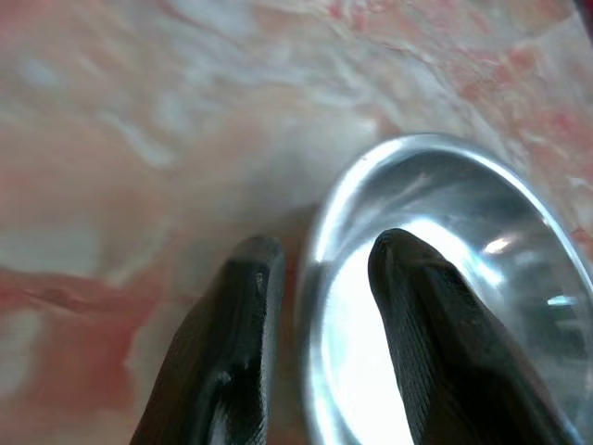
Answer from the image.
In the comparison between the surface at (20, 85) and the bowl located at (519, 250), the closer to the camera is the surface at (20, 85).
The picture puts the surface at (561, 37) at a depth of 45.8 cm.
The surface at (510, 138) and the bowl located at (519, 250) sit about 14.3 cm from each other.
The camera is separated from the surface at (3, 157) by 11.8 cm.
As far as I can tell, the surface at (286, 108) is 18.6 cm from the camera.
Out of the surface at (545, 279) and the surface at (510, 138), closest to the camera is the surface at (545, 279).
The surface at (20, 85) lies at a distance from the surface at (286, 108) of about 10.7 cm.
